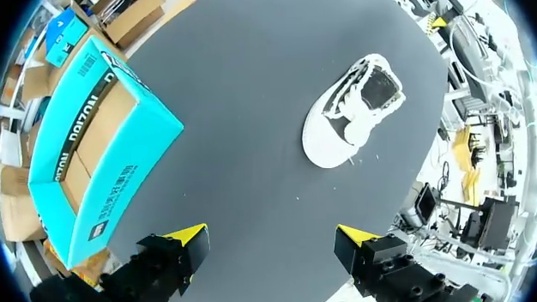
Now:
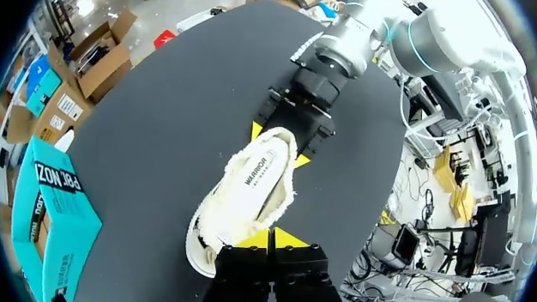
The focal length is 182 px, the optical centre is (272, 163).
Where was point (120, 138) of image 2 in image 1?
[214, 42]
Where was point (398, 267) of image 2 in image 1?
[416, 225]
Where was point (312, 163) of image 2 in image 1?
hidden
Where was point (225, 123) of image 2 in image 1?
[327, 44]
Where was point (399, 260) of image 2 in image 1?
[418, 217]
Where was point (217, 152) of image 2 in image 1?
[324, 65]
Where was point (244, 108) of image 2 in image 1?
[340, 37]
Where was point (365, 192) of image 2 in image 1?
[422, 126]
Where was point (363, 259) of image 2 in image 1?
hidden
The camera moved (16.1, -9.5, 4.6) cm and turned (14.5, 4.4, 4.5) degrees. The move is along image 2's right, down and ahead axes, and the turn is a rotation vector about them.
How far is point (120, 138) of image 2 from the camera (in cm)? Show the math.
Same point in image 1: (214, 42)
Lens distortion: too large to triangulate
Estimated depth: about 27.2 cm
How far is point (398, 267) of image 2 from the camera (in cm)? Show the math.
Same point in image 1: (416, 225)
Lens distortion: too large to triangulate
Estimated depth: about 80.4 cm
